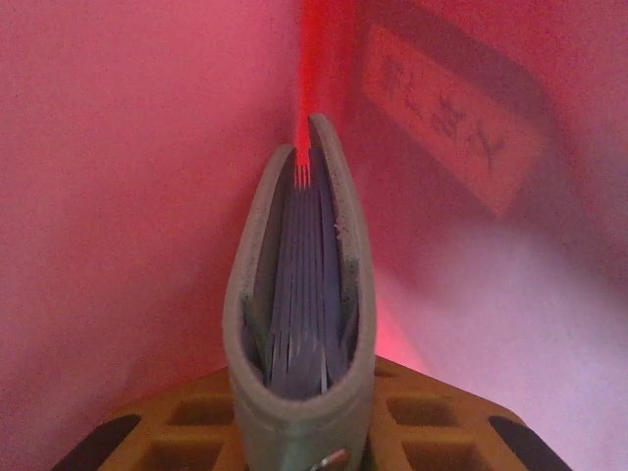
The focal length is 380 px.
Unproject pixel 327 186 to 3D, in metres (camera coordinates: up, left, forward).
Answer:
(0.009, -0.002, 0.077)

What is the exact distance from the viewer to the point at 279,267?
6.9 cm

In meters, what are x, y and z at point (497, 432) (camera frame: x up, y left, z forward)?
(-0.031, -0.028, 0.059)

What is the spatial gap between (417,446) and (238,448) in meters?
0.027

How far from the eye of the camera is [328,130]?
0.082 meters

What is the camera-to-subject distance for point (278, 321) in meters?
0.062

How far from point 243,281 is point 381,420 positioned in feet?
0.106

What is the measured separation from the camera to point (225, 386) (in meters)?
0.074

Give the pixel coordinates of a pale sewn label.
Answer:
(451,118)

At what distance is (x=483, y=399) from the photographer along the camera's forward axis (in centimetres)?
6.9

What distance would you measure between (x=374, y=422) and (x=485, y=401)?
22 millimetres

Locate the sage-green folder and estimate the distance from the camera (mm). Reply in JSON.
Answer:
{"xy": [299, 294], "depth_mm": 65}

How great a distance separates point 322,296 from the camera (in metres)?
0.065

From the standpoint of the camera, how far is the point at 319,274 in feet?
0.221

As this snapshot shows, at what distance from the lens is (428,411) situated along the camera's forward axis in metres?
0.072
